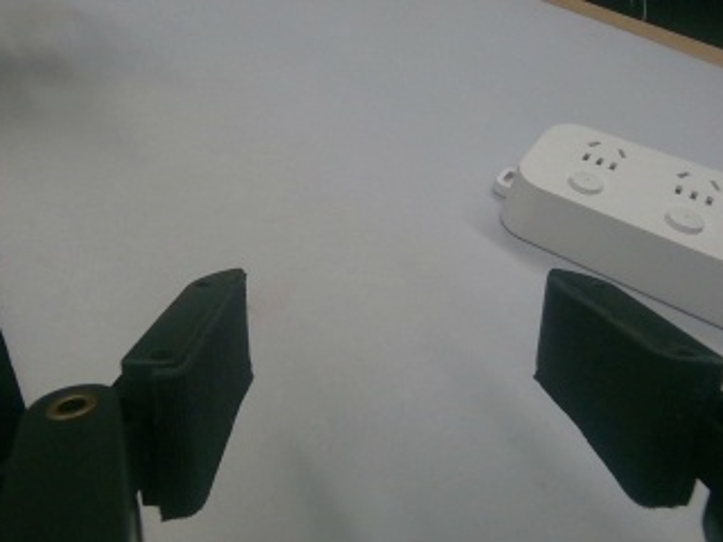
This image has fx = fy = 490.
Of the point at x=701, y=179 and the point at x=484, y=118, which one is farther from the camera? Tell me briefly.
The point at x=484, y=118 is further.

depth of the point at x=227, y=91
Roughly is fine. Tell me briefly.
Looks like 0.33 m.

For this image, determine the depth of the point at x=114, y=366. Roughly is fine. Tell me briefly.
0.18 m from the camera.

